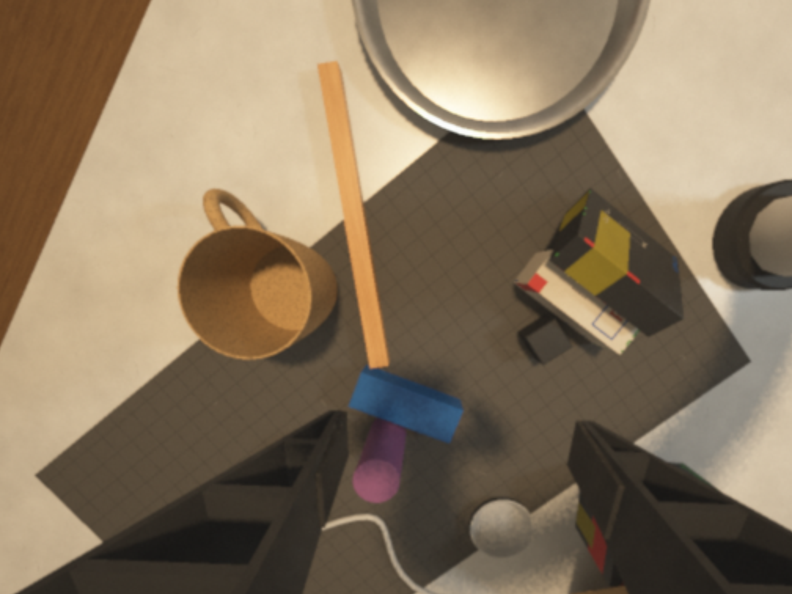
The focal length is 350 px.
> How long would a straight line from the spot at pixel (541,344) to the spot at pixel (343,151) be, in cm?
22.3
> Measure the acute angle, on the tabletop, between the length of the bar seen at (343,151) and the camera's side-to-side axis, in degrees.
81
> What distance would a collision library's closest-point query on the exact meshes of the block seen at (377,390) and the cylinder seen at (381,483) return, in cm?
0.5
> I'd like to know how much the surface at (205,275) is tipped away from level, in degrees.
89
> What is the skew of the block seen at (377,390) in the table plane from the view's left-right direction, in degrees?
21
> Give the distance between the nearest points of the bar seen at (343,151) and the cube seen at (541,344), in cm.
11.7
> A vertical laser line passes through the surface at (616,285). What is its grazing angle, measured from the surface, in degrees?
47
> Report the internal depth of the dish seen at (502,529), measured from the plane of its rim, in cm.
0.9
